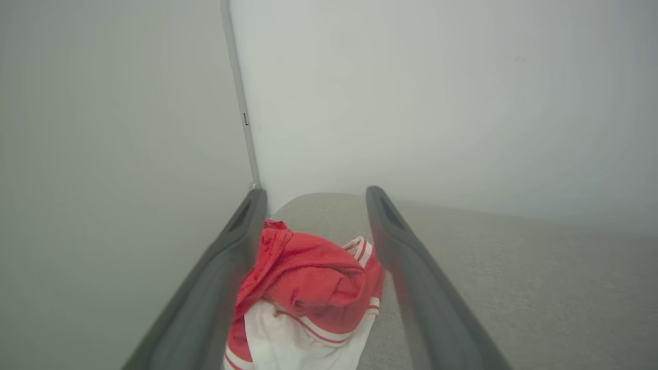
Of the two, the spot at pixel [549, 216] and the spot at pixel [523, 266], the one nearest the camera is the spot at pixel [523, 266].
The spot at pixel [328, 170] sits 73.4 centimetres from the camera.
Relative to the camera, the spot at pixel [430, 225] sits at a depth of 40.9 centimetres.
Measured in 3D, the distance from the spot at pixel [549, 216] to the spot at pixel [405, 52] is 50.1 centimetres.
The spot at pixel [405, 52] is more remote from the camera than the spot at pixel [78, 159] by 14.4 centimetres.
